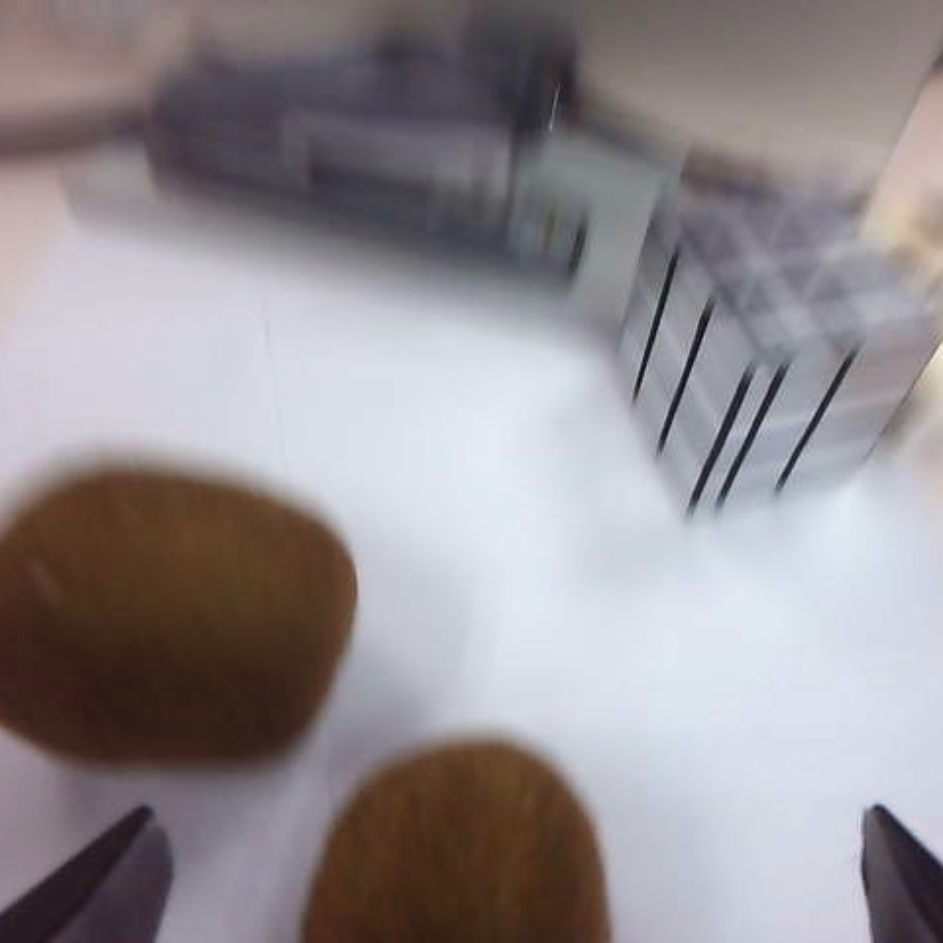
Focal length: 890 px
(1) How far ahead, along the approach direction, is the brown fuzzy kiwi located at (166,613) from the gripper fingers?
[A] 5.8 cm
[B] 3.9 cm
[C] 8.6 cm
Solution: [A]
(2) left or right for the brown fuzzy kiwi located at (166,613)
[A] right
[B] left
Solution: [B]
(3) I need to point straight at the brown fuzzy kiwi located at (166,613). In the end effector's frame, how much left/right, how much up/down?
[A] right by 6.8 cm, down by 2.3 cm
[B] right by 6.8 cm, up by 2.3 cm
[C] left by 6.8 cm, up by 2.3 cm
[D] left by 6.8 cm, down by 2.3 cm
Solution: [D]
